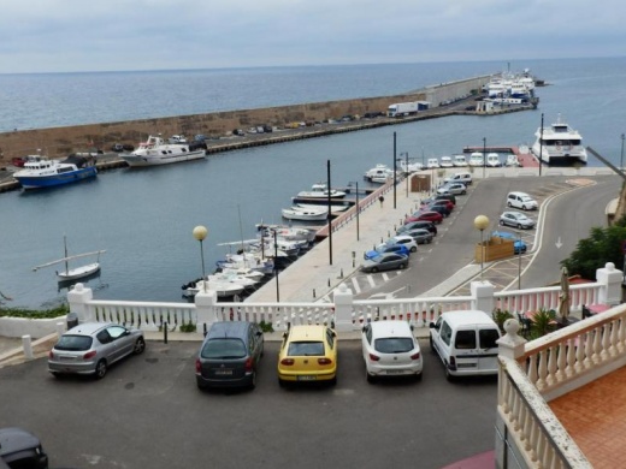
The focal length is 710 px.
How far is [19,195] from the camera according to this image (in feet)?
260

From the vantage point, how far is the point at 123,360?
1475 centimetres

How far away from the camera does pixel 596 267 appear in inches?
910

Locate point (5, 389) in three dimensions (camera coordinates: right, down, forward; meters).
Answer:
(-5.92, 2.98, 13.58)

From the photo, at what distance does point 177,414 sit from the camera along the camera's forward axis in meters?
12.2

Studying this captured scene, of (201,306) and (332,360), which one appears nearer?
(332,360)

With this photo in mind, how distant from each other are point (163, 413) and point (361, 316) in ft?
22.2

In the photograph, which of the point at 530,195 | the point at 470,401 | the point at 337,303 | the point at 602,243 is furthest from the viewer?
the point at 530,195

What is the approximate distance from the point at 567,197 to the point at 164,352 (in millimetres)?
43527

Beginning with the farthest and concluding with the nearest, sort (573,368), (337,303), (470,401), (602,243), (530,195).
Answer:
(530,195), (602,243), (337,303), (470,401), (573,368)

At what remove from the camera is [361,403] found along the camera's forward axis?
1244 cm

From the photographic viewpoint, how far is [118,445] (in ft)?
36.7

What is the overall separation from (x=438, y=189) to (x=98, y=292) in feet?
89.1

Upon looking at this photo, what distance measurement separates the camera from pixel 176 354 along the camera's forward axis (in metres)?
15.1

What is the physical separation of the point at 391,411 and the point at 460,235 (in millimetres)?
32579

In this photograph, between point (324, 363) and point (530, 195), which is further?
point (530, 195)

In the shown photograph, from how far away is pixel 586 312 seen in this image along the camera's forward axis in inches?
593

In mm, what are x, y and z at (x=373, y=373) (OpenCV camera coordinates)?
(1114, 2550, 13002)

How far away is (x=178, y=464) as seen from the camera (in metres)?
10.6

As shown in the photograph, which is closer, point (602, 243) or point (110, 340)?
point (110, 340)

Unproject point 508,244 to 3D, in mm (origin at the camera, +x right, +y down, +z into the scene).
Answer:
(10144, 531, 36838)

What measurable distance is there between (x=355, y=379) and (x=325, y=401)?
1052 mm

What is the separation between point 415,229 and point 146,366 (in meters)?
30.0
